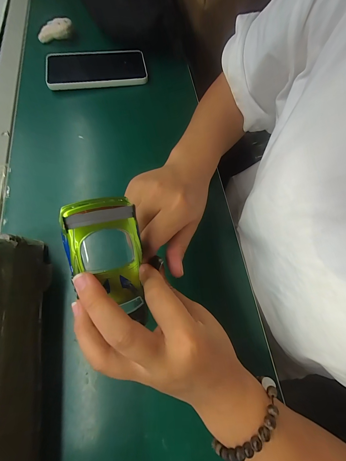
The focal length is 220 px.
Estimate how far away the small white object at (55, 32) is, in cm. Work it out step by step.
Edge pixels: (37, 34), (72, 27)
Actual span: about 6.7 cm
Span in the image = sqrt((72 - 37)^2 + (34 - 27)^2) = 36 px
Depth = focal length * actual span / span in the image = 220 * 6.7 / 36 = 40.9 cm
